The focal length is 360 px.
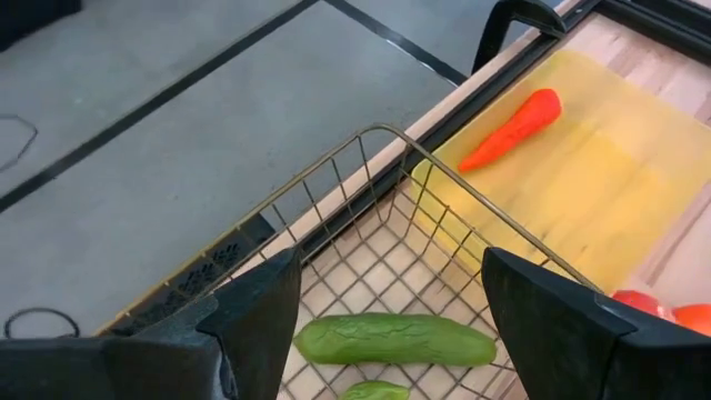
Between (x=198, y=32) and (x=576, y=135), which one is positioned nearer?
(x=576, y=135)

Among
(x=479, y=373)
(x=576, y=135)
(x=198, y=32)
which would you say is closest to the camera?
(x=479, y=373)

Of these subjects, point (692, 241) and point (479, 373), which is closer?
point (479, 373)

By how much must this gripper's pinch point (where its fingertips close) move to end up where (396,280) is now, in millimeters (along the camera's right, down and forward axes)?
(26, 56, 241)

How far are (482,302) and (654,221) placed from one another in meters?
0.20

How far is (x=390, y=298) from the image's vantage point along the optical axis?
34.4 cm

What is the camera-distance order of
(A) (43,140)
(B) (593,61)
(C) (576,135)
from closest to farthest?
(C) (576,135) < (B) (593,61) < (A) (43,140)

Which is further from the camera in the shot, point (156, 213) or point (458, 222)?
point (156, 213)

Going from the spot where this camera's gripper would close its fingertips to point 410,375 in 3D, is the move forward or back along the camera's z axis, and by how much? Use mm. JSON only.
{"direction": "forward", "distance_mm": 205}

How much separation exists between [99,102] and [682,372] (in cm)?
213.8

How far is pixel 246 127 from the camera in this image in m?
1.57

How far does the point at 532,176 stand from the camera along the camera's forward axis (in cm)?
39.8

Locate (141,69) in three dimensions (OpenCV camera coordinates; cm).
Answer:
(-108.1, -66.8, 177.2)

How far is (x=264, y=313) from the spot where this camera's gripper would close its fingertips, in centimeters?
4.5

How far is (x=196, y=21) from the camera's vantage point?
1.91 meters

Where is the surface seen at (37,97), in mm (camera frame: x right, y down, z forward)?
(-1559, -516, 1726)

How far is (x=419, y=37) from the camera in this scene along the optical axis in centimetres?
175.5

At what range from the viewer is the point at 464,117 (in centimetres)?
41.2

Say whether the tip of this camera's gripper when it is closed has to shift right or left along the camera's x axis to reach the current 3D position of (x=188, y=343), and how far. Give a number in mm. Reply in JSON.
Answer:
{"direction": "left", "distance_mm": 36}

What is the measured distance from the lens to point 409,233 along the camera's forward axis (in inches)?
14.65

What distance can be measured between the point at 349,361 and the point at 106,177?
5.310ft

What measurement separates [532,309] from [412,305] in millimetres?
271

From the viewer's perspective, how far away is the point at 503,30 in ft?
1.68

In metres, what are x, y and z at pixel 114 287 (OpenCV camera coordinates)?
(-0.884, 0.303, 1.291)

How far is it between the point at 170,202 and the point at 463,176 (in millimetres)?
1345

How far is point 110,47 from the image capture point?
185.9 cm

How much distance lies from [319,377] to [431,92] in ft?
4.87
